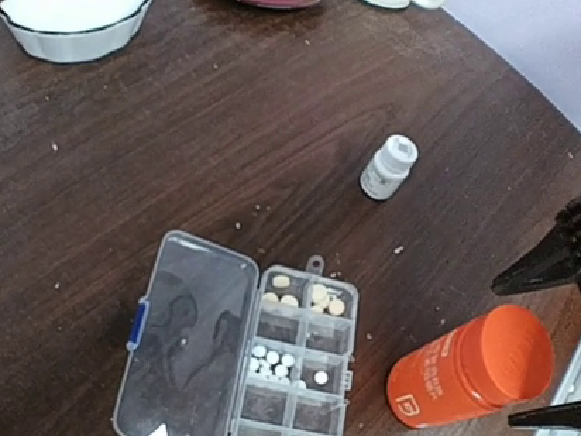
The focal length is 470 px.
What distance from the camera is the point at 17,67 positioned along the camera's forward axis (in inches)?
13.98

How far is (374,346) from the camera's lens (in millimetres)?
314

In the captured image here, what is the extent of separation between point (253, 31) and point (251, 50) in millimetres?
29

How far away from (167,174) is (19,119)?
0.133m

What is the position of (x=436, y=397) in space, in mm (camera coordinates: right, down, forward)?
(84, 99, 247)

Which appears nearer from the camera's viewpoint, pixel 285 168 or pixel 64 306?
pixel 64 306

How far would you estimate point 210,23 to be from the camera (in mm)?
440

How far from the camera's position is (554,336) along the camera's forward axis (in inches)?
14.32

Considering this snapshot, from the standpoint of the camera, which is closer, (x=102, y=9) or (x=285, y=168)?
(x=285, y=168)

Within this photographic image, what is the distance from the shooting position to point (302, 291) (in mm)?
312

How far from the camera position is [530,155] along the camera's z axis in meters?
0.475

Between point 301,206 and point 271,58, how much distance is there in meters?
0.164

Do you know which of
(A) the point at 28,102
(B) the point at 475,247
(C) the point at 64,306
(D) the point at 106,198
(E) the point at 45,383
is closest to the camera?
(E) the point at 45,383

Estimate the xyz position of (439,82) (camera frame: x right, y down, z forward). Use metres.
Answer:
(0.163, -0.148, 0.489)

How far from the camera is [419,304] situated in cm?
34.1

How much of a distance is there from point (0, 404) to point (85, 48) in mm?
282

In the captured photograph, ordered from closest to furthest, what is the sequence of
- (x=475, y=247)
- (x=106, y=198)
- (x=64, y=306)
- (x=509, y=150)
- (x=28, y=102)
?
(x=64, y=306), (x=106, y=198), (x=28, y=102), (x=475, y=247), (x=509, y=150)

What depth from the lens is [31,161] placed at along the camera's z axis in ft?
1.030

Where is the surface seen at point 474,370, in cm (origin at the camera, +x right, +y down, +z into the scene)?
(9.3, 7.3, 21.6)

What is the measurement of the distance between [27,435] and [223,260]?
0.537ft

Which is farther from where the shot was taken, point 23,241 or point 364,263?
point 364,263

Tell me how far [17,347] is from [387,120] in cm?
35.7

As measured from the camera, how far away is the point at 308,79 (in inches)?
16.96
